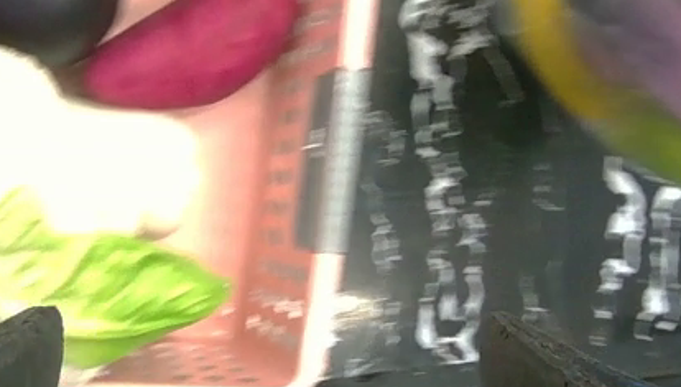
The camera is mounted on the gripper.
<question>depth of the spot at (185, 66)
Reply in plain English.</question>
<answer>Close to 31.0 cm.</answer>
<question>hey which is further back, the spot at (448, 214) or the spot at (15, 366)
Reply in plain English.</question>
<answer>The spot at (448, 214), it's more distant.</answer>
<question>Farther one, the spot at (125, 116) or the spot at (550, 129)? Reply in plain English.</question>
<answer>It's the spot at (550, 129).</answer>
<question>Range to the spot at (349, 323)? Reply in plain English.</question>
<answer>Approximately 40.0 cm.</answer>
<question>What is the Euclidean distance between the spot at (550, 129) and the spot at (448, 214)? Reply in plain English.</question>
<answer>roughly 8.9 cm</answer>
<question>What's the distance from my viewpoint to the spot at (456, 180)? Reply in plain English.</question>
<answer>About 42.8 cm.</answer>
